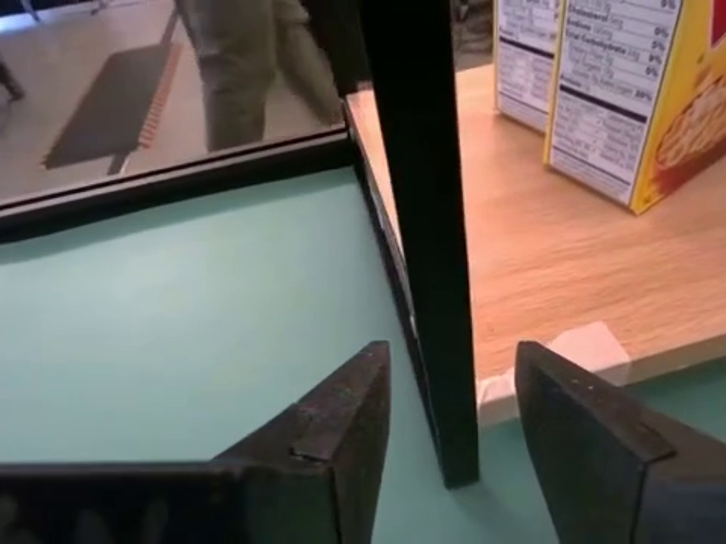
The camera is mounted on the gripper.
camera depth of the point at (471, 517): 5.7 inches
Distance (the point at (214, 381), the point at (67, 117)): 125.8 inches
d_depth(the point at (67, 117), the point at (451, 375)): 107.7 inches
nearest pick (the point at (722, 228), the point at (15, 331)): The point at (722, 228)
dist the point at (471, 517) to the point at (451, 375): 2.6 inches
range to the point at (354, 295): 8.7 inches
